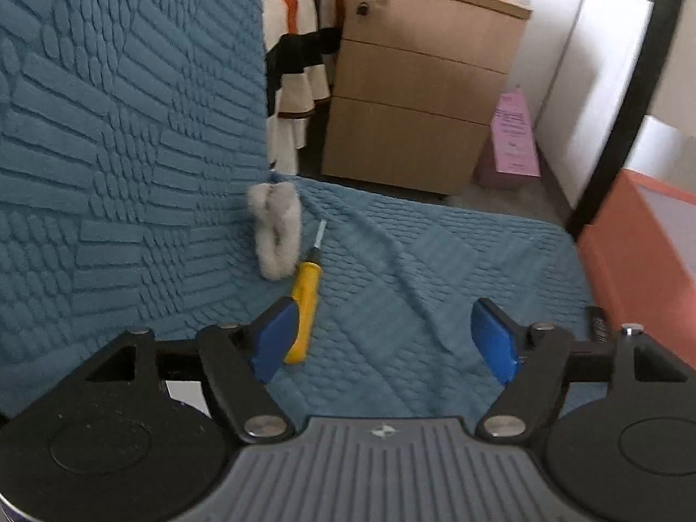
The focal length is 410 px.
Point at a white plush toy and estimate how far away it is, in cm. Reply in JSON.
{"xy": [277, 207], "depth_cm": 34.7}
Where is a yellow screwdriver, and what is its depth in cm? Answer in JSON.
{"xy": [306, 283], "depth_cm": 33.2}
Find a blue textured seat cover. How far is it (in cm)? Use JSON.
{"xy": [111, 107], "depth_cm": 16.9}
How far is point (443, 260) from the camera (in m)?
0.403
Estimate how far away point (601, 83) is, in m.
1.055
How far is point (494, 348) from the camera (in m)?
0.119
